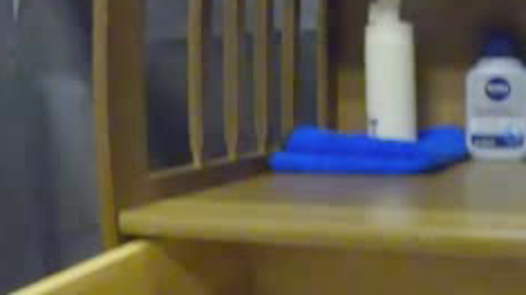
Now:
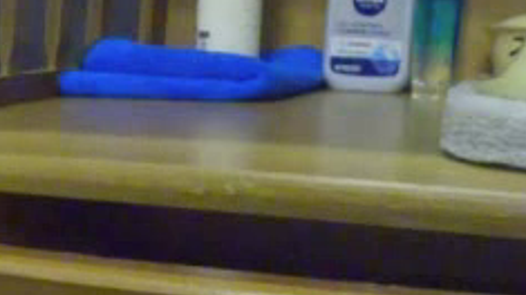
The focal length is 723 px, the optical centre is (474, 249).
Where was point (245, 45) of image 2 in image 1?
[405, 129]
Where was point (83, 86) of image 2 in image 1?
[289, 164]
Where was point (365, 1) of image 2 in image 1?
[494, 89]
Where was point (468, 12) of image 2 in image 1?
out of view
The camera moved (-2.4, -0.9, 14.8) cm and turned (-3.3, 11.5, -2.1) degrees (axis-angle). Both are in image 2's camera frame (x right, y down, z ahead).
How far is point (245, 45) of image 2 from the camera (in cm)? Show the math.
In image 1: (405, 129)
Lens distortion: too large to triangulate
Estimated depth ~ 45.0 cm
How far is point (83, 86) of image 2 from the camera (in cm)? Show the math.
In image 1: (289, 164)
Lens distortion: too large to triangulate
Estimated depth ~ 37.2 cm
